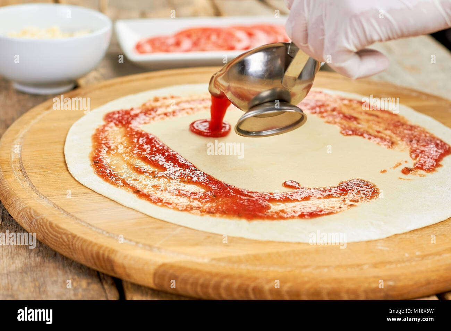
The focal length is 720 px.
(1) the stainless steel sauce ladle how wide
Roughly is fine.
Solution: My estimate is 76 millimeters.
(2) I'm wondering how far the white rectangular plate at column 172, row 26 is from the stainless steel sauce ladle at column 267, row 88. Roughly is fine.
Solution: 394 millimeters
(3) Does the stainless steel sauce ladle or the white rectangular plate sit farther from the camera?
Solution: The white rectangular plate.
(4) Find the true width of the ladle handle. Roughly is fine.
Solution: The ladle handle: about 12 millimeters.
